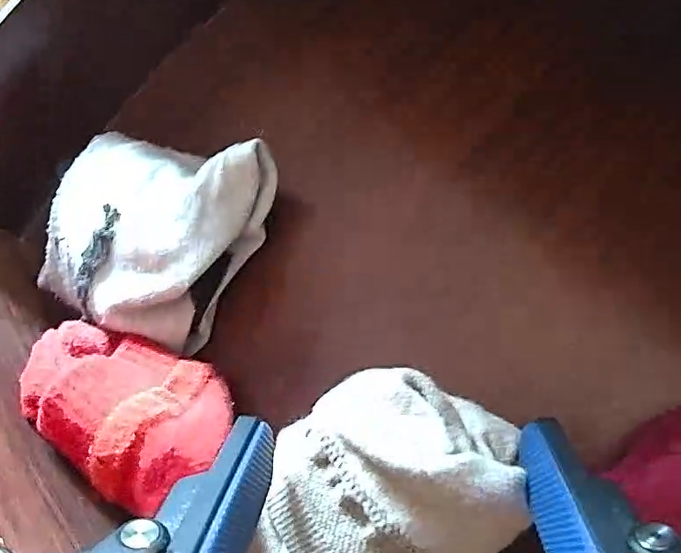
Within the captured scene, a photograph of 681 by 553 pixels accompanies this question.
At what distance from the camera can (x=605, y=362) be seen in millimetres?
138

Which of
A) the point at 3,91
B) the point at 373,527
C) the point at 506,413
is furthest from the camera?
the point at 3,91

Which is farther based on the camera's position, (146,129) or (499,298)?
(146,129)

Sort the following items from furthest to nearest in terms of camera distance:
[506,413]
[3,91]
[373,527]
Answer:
[3,91], [506,413], [373,527]

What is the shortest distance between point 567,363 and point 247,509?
95 mm

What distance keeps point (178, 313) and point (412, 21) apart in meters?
0.138

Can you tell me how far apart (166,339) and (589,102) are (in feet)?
0.521

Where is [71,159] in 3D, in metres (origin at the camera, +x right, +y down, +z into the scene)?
(-0.130, -0.056, 0.235)

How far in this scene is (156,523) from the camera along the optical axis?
80 mm

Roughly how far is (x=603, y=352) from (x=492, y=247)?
0.149ft

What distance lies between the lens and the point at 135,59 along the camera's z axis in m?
0.224

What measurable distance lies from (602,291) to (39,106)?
9.20 inches

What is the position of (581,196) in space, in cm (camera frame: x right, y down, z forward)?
(7.3, -2.5, 15.3)

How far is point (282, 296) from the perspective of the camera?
0.580ft

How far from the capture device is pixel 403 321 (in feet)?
0.529

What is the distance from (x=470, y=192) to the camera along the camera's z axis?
16.6 centimetres

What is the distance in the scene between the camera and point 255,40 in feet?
0.716

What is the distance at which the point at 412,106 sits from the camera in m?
0.182

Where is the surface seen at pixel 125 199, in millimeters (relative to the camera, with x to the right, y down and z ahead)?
(-73, -26, 174)

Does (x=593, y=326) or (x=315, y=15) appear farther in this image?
(x=315, y=15)

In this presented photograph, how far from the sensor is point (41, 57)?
19.4cm

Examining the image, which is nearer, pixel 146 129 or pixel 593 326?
pixel 593 326

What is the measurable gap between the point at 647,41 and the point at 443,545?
0.175 metres
